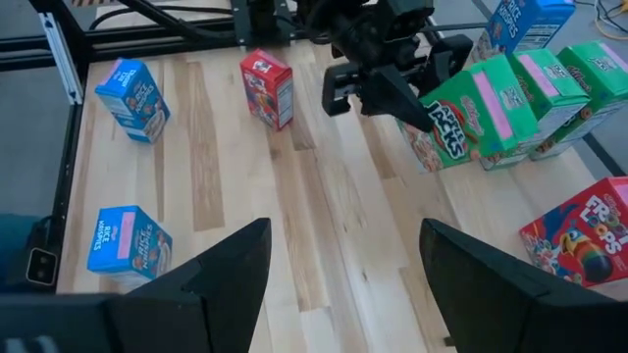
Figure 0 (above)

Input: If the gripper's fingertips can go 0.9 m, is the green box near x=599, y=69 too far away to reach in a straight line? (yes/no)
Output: no
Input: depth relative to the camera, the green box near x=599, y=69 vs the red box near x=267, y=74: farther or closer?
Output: closer
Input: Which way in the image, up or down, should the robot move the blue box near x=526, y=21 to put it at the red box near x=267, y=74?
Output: down
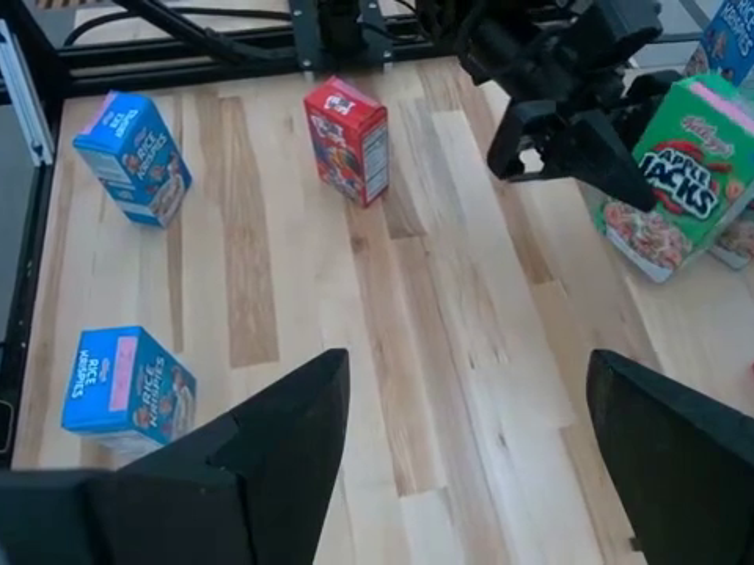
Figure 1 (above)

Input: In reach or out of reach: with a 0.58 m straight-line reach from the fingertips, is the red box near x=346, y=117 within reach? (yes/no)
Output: yes
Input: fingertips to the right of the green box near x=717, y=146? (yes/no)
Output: no
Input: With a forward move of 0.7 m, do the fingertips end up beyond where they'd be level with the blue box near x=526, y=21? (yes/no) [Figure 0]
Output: yes
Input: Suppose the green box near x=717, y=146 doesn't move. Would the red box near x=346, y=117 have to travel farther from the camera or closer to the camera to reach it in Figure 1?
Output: closer
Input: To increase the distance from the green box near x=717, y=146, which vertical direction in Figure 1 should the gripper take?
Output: down
